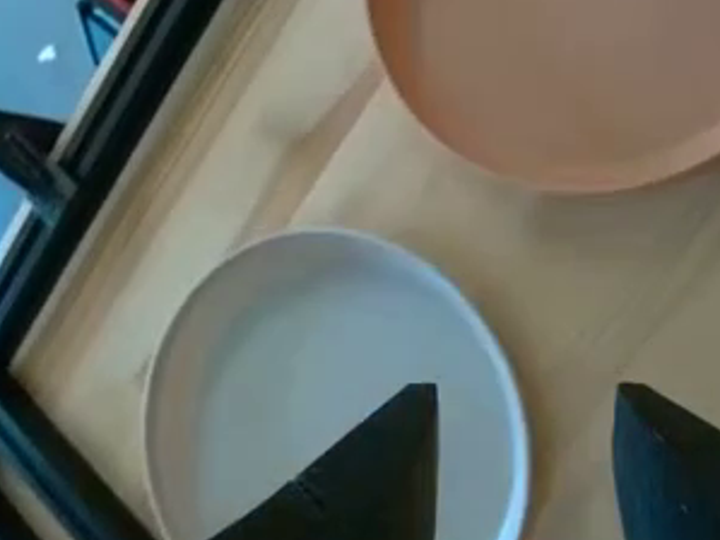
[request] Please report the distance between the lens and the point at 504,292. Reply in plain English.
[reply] In this image, the depth of the point at 504,292 is roughly 316 mm.
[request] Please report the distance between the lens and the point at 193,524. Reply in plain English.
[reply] In this image, the depth of the point at 193,524 is roughly 376 mm.
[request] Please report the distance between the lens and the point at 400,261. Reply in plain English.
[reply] In this image, the depth of the point at 400,261 is roughly 324 mm.
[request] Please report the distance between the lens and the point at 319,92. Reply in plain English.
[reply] In this image, the depth of the point at 319,92 is roughly 359 mm.
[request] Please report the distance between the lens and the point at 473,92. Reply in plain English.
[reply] In this image, the depth of the point at 473,92 is roughly 321 mm.
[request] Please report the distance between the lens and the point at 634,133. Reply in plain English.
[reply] In this image, the depth of the point at 634,133 is roughly 292 mm.
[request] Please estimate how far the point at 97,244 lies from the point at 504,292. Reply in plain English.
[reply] The 3D distance between the point at 97,244 and the point at 504,292 comes to 220 mm.
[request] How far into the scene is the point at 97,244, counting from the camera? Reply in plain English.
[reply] From where the picture was taken, the point at 97,244 is about 420 mm away.
